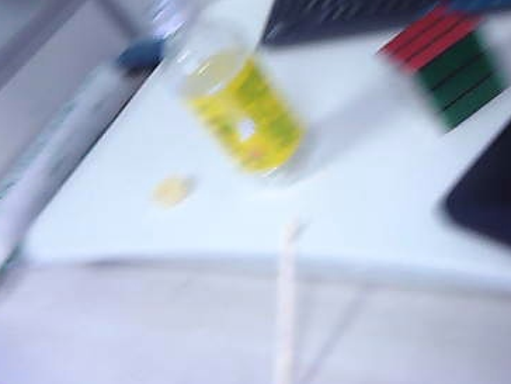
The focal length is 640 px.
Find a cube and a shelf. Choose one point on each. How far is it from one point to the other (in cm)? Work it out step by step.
Cube: at (448, 68), depth ≈ 43.6 cm
Shelf: at (389, 194), depth ≈ 44.9 cm
Gap in the image plane ≈ 9.5 cm
Depth gap = 44.9 − 43.6 = 1.3 cm
Total distance = √(gap in the image plane² + depth gap²) = √(9.5² + 1.3²) = 9.6 cm
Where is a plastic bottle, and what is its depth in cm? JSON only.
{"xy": [237, 110], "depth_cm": 47.3}
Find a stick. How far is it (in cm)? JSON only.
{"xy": [287, 321], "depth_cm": 50.1}
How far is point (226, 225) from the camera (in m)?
0.529
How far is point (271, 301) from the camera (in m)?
0.525
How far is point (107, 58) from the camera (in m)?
1.071
